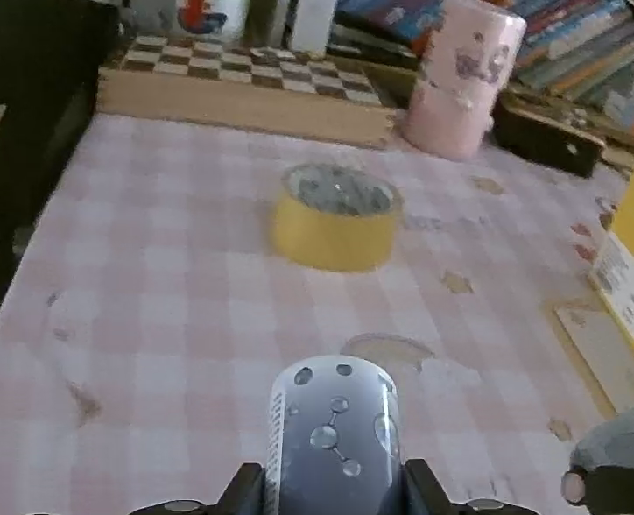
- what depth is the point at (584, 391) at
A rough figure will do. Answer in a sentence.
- From the lens, the point at (584, 391) is about 40 cm away.
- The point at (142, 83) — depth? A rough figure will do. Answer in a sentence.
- The distance between the camera and the point at (142, 83) comes out to 59 cm.
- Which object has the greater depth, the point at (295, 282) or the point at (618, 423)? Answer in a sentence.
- Between the point at (295, 282) and the point at (618, 423), the greater distance from the camera belongs to the point at (295, 282).
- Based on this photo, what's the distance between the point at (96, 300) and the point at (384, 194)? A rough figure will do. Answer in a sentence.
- The point at (384, 194) lies at a distance from the point at (96, 300) of about 22 cm.
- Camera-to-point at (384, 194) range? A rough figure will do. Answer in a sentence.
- Looking through the camera, the point at (384, 194) is about 48 cm away.
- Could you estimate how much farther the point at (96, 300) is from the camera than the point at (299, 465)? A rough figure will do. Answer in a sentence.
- The depth of the point at (96, 300) exceeds that of the point at (299, 465) by 24 cm.
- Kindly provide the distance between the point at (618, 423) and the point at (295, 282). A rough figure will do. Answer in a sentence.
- A straight line from the point at (618, 423) to the point at (295, 282) would be 26 cm long.
